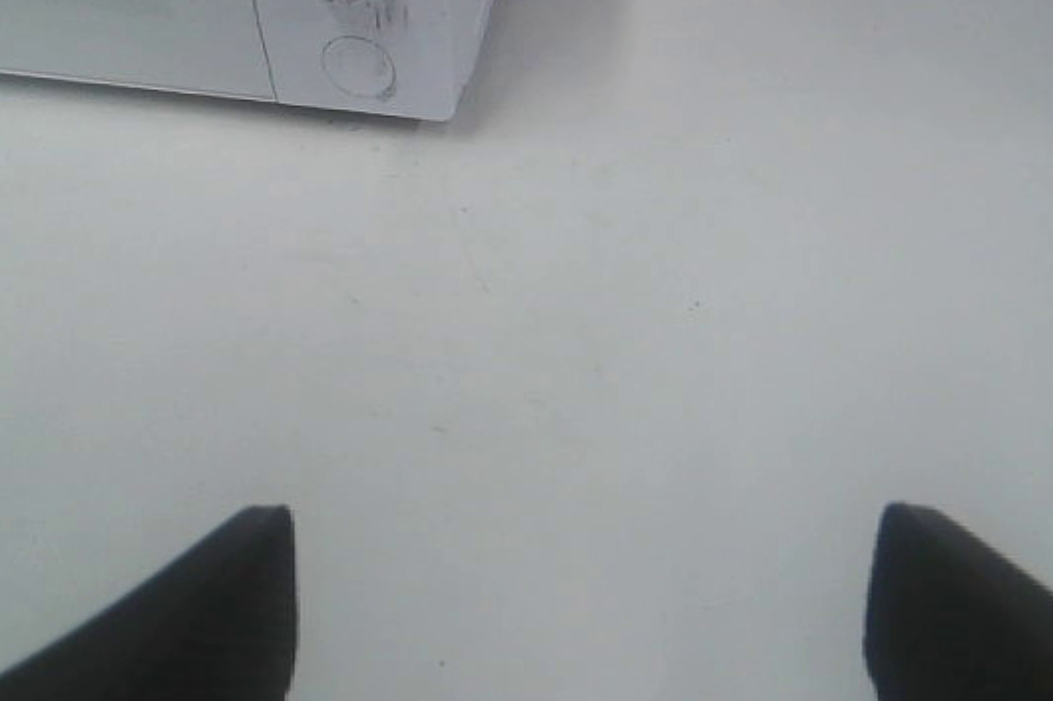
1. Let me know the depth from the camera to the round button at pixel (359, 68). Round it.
50 centimetres.
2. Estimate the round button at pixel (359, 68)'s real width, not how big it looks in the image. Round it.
3 centimetres.
